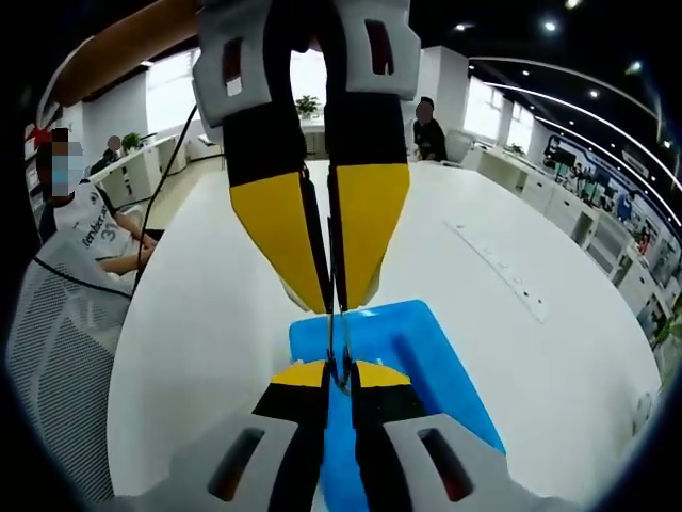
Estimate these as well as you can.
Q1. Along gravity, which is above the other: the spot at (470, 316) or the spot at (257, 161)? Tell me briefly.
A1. The spot at (257, 161) is higher.

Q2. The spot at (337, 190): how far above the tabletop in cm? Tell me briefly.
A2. Its height is 17.6 centimetres.

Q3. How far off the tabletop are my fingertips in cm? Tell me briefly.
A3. The drop is 7.2 centimetres.

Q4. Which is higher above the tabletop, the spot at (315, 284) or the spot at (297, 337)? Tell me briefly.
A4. The spot at (315, 284) is higher.

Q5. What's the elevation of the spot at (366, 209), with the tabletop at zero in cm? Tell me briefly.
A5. It's 17.2 centimetres up.

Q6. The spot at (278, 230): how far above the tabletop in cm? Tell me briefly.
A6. Its height is 16.6 centimetres.

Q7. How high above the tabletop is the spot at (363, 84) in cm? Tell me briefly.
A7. Its height is 20.7 centimetres.

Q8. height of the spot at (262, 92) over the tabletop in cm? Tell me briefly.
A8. It's 20.4 centimetres up.

